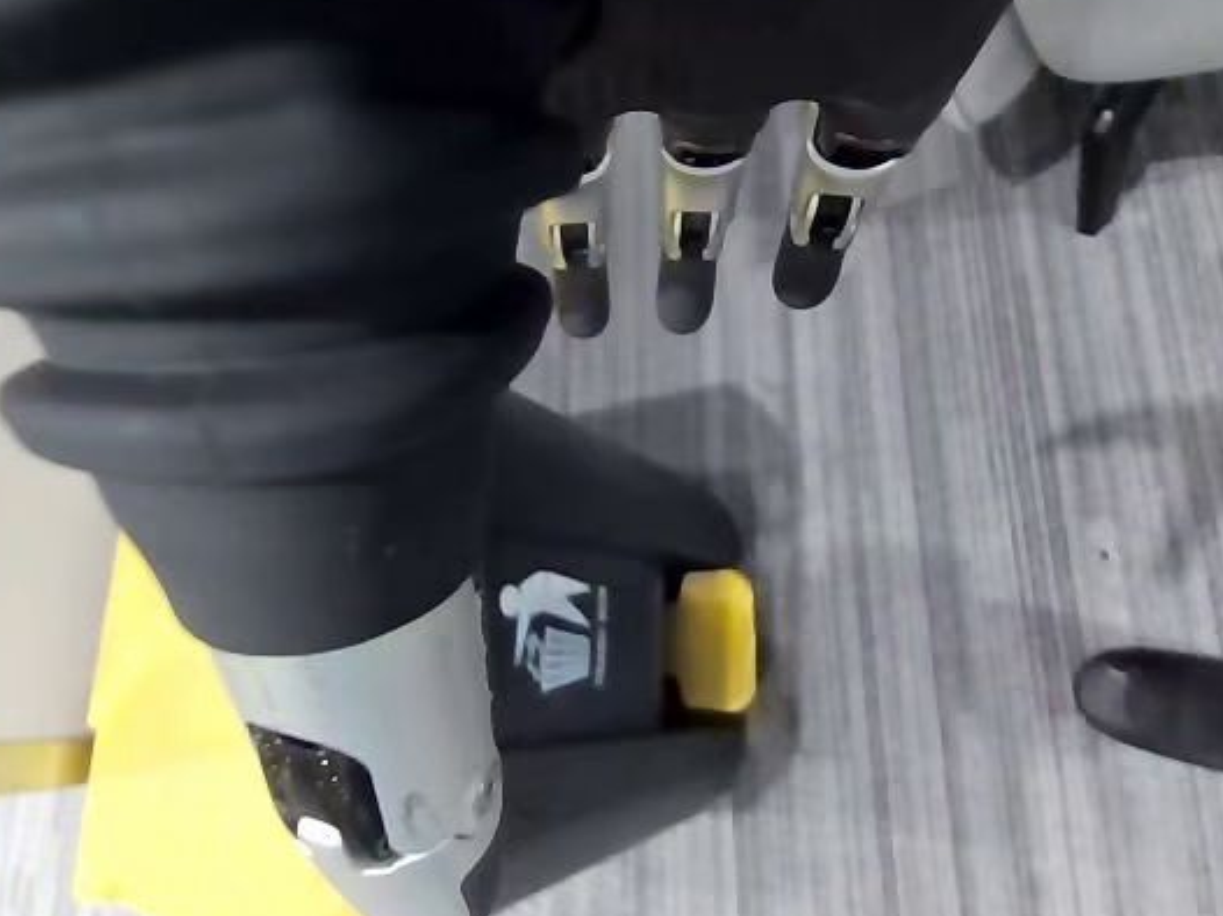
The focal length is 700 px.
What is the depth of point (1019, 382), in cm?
57.5
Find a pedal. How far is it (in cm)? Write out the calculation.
Pixel: (717, 638)
Edges: (714, 570), (714, 712)
Size in pixels = 712 - 570 = 142 px
Real size ≈ 12.1 cm
Distance from the camera = focal length * real size / size in pixels = 700 * 12.1 / 142 = 59.6 cm
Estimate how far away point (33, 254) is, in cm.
4.6
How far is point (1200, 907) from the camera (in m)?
0.452
